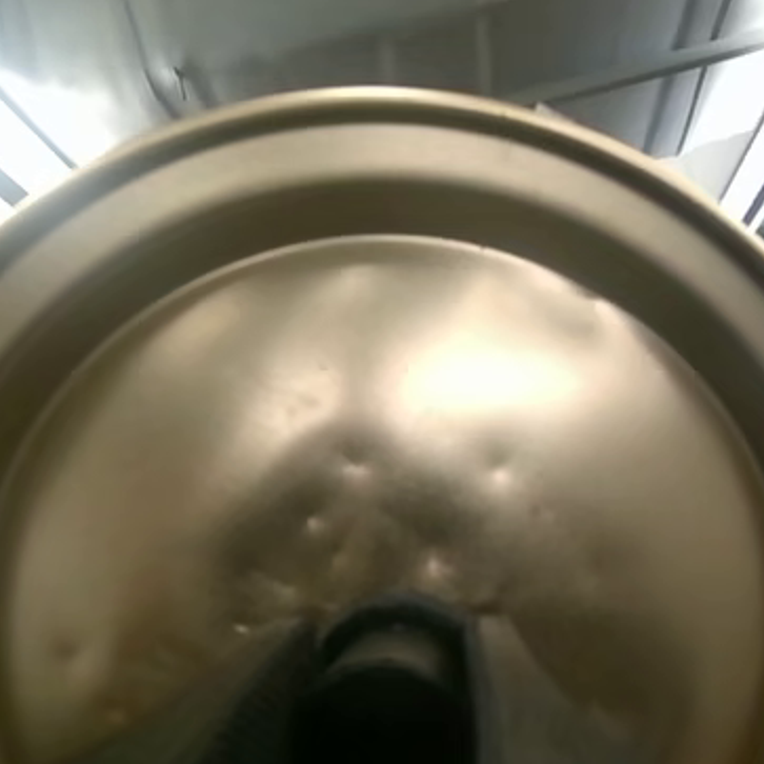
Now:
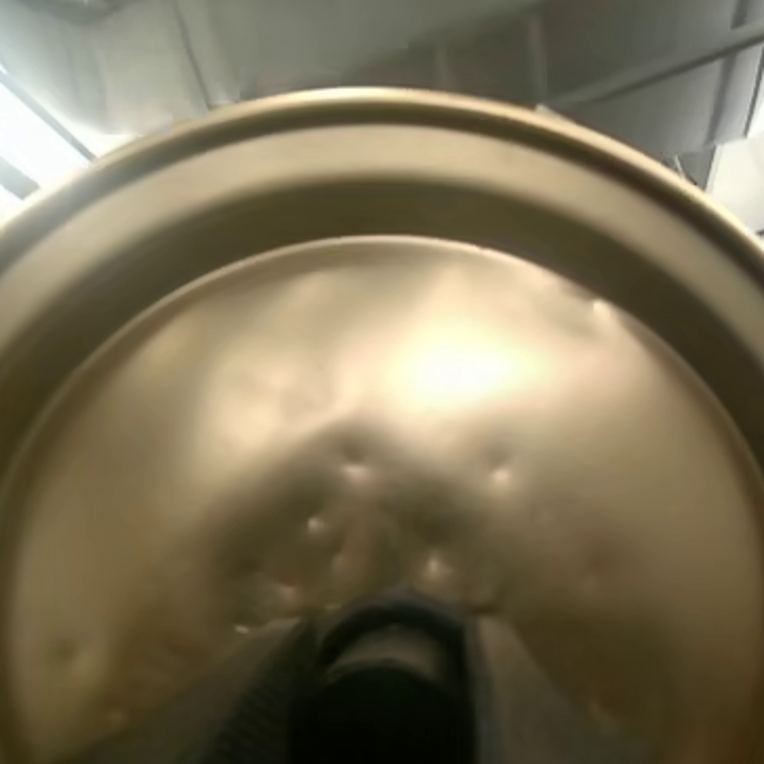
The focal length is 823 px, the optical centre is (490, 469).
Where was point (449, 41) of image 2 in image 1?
[397, 31]
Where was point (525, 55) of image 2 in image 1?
[471, 56]
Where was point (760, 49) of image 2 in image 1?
[698, 73]
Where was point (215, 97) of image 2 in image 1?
[152, 61]
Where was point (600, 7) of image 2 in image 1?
[548, 15]
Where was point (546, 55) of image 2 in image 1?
[491, 56]
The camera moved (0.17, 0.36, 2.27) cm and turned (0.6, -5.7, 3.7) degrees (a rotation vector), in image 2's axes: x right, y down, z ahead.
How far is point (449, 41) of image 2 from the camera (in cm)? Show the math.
Same point in image 1: (397, 31)
Lens distortion: small
Without the rotation = (397, 31) rotated by (-0.6, 5.7, -3.7) degrees = (452, 50)
Shift in y = 50 - 41 = 9 px, too small to triangulate
Depth ~ 155.3 cm
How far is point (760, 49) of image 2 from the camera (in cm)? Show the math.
Same point in image 1: (698, 73)
Lens distortion: small
Without the rotation = (698, 73) rotated by (-0.6, 5.7, -3.7) degrees = (760, 57)
Shift in y = 57 - 49 = 8 px, too small to triangulate
Depth ~ 173.7 cm
